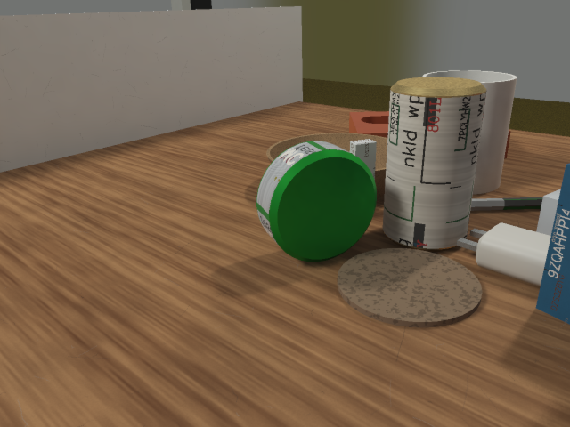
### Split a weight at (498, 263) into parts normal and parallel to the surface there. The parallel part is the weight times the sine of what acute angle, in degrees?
88 degrees

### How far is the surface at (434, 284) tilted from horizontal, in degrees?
0 degrees

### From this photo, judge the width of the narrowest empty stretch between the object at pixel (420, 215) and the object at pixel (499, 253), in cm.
0.3 cm

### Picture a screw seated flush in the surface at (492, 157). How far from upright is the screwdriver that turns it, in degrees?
90 degrees

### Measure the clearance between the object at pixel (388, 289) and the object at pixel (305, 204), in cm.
0.7 cm

